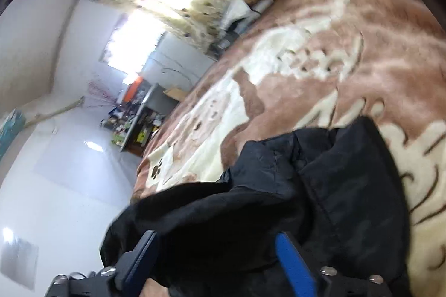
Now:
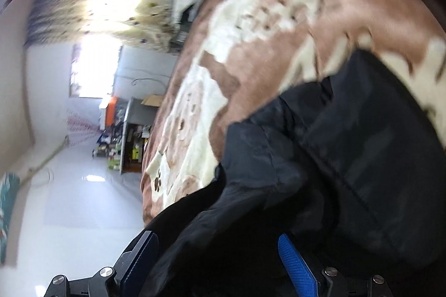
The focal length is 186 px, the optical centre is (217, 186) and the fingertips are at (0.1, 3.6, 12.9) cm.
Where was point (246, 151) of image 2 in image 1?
[257, 165]
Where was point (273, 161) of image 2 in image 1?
[276, 178]
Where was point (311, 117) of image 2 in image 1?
[313, 156]
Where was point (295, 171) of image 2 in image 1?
[290, 188]
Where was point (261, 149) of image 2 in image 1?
[269, 167]
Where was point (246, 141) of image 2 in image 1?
[258, 157]
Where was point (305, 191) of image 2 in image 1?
[294, 203]
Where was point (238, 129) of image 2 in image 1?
[254, 147]
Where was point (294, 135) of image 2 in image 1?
[296, 165]
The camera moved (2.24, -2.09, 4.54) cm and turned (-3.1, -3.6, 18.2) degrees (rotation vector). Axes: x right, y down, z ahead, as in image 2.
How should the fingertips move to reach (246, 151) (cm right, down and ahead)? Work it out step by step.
In image 1: (257, 165)
Lens distortion: small
Corrected for the turn = (257, 165) rotated by (3.1, 3.6, -18.2) degrees = (259, 141)
Parallax in x = 259 − 246 = 13 px
Pixels from centre = 259 − 217 = 42 px
Depth = (focal length × move right − pixels from centre × move ahead) ÷ parallax = (186 × 2.24 − 42 × 4.54) ÷ 13 = (416.64 − 190.68) ÷ 13 = 225.96 ÷ 13 = 17.4 cm
Right of the camera ≈ 2.8 cm
Down from the camera ≈ -3.4 cm
Offset = (right, down, depth) − fingertips = (2.8, -3.4, 17.4) − (0.1, 3.6, 12.9) = (2.7, -7.0, 4.5) cm
Would closing now pinch that exact spot? no
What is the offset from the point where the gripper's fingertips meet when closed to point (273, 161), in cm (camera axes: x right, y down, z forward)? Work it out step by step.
In image 1: (276, 178)
Lens distortion: too large to triangulate
Depth ≈ 14.5 cm
Right of the camera ≈ 4.6 cm
Down from the camera ≈ -2.0 cm
Offset = (right, down, depth) − fingertips = (4.6, -2.0, 14.5) − (0.1, 3.6, 12.9) = (4.5, -5.6, 1.6) cm
Would closing now pinch that exact spot? no
